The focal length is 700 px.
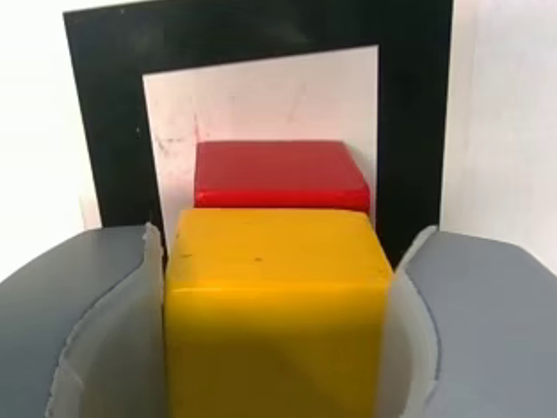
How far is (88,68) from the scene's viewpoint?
184 mm

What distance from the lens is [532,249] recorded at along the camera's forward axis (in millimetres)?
218

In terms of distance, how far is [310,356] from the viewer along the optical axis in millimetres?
117

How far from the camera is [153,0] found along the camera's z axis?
0.18 m

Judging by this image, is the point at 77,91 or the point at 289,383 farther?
the point at 77,91

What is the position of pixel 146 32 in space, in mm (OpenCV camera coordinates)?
(-34, -45, 183)

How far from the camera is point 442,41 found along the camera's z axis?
0.19m

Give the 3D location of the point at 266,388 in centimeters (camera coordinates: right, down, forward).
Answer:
(-0.2, 3.1, 11.8)

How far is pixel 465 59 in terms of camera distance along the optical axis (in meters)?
0.20

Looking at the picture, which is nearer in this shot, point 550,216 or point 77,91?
point 77,91

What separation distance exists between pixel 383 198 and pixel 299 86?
4.1cm

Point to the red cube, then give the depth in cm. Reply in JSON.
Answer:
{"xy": [283, 171], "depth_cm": 17.1}

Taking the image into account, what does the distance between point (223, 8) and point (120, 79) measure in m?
0.03

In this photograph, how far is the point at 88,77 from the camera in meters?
0.18

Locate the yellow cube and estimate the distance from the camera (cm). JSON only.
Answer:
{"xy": [271, 335], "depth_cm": 11.5}

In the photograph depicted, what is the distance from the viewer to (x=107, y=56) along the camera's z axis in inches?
7.22

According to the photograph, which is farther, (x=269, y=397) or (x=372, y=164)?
(x=372, y=164)

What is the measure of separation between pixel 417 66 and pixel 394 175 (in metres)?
0.03
